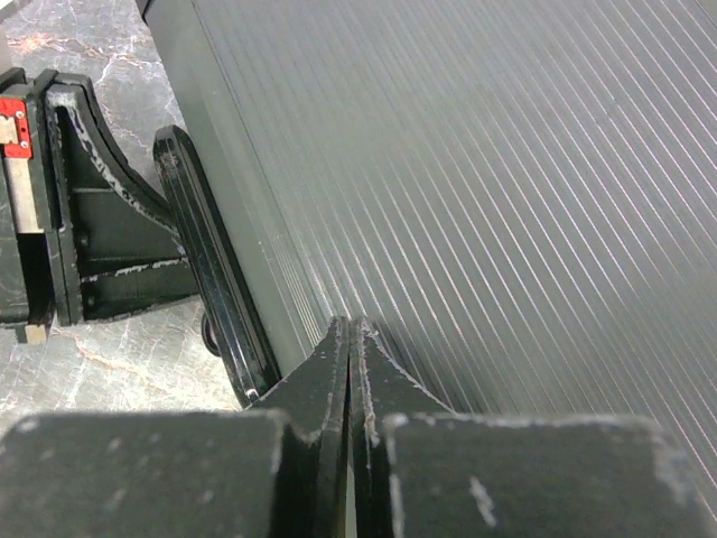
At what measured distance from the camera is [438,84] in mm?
174

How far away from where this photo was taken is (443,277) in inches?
6.13

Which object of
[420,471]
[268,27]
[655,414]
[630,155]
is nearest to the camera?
[420,471]

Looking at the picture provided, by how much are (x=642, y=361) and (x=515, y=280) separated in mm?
43

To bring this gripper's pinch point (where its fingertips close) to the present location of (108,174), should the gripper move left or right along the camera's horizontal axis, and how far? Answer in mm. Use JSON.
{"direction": "left", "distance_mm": 95}

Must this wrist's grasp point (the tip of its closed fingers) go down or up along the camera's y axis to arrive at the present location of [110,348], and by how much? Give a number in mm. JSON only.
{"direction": "down", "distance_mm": 26}

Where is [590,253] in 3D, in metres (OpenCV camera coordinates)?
(0.074, -0.005, 0.154)

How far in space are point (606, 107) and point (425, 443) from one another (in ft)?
0.56

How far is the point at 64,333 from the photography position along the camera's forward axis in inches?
10.56

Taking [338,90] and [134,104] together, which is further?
[134,104]

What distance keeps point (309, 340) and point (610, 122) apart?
0.411 ft

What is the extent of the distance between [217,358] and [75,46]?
234 mm

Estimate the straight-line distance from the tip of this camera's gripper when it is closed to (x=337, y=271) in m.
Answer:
0.02

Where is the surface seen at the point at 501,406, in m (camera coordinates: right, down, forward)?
(0.043, 0.041, 0.145)

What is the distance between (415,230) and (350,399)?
0.09m

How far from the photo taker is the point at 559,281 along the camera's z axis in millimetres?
153

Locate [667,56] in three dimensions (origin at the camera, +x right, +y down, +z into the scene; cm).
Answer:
(10.9, -7.5, 17.0)

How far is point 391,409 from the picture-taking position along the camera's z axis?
0.08 m

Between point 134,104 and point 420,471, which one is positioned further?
point 134,104

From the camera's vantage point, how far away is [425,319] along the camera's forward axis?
0.501 feet

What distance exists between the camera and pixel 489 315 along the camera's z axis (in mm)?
151

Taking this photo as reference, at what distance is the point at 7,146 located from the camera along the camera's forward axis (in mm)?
160

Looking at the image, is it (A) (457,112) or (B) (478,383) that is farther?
(A) (457,112)

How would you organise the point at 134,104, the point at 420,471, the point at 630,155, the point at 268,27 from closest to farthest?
the point at 420,471 < the point at 630,155 < the point at 268,27 < the point at 134,104

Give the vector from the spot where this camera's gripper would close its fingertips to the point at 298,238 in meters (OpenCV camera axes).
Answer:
(-0.017, -0.028, 0.013)

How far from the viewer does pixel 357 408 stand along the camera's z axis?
8.0 cm

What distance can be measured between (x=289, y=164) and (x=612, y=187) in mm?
109
